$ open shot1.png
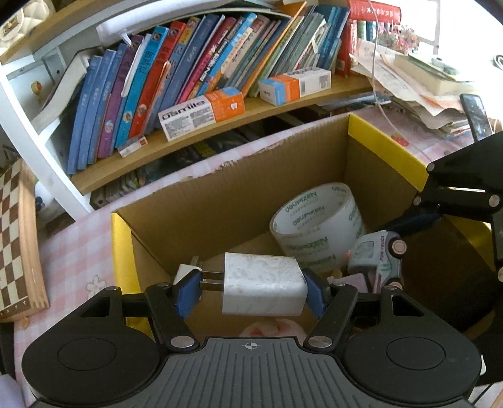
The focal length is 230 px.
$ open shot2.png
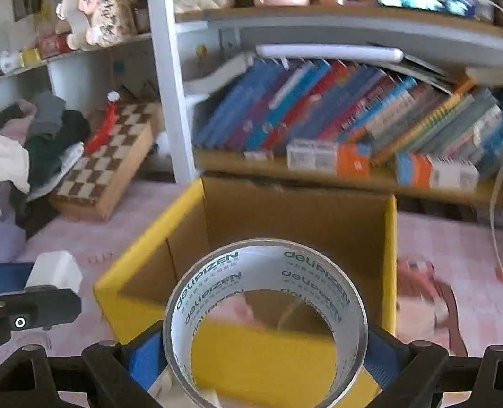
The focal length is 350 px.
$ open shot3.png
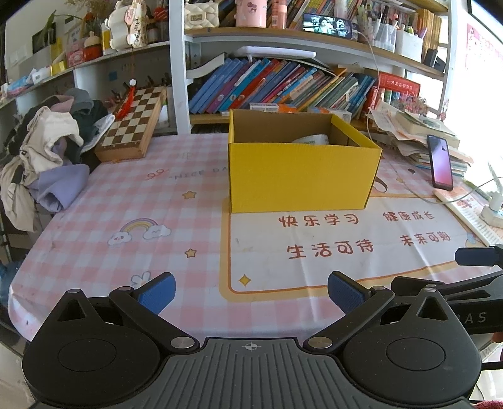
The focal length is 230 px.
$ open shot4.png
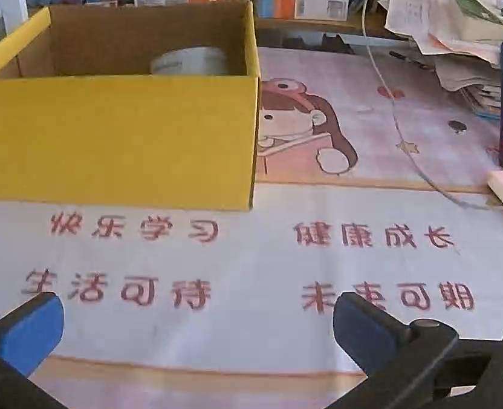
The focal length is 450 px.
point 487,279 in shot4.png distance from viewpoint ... 0.319 meters
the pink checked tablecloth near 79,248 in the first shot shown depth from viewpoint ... 0.297 meters
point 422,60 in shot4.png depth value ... 0.640 meters
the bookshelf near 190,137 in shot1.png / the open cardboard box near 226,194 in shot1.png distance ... 0.212 meters
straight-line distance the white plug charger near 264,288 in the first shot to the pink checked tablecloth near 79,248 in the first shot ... 0.333 meters
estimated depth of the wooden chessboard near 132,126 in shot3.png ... 0.530 meters
